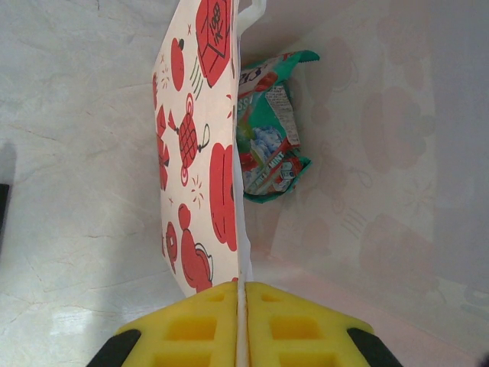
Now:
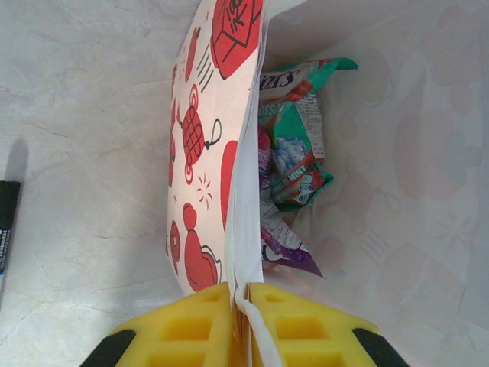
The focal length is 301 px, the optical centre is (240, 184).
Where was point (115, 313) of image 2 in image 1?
[106, 312]
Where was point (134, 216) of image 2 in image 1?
[123, 215]
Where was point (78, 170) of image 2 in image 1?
[66, 172]
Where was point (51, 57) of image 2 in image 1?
[37, 64]
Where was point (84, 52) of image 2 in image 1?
[69, 58]
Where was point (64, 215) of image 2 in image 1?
[53, 216]
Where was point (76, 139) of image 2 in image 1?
[64, 141]
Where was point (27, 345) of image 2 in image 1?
[18, 348]
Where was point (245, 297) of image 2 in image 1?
moved
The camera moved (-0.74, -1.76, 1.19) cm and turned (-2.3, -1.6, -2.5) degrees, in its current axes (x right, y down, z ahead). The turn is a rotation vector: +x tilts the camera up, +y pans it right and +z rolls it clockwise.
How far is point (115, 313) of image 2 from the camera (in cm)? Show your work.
In image 1: (106, 312)
Lens distortion: small
With the camera's turn undone = (106, 312) rotated by (2.3, 1.6, 2.5) degrees = (113, 291)
Shift in y = 291 - 313 = -22 px
Pixels from centre = 291 - 184 = 107 px
Depth = (focal length * move down - pixels from centre * move ahead) / shift = (301 * (-1.76) - 107 * 1.19) / (-22) = (-529.76 - 127.33) / (-22) = -657.09 / (-22) = 29.9 cm
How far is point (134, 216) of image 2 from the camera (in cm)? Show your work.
In image 1: (123, 215)
Lens distortion: small
With the camera's turn undone = (123, 215) rotated by (2.3, 1.6, 2.5) degrees = (132, 198)
Shift in y = 198 - 216 = -18 px
Pixels from centre = 198 - 184 = 14 px
Depth = (focal length * move down - pixels from centre * move ahead) / shift = (301 * (-1.76) - 14 * 1.19) / (-18) = (-529.76 - 16.66) / (-18) = -546.42 / (-18) = 30.4 cm
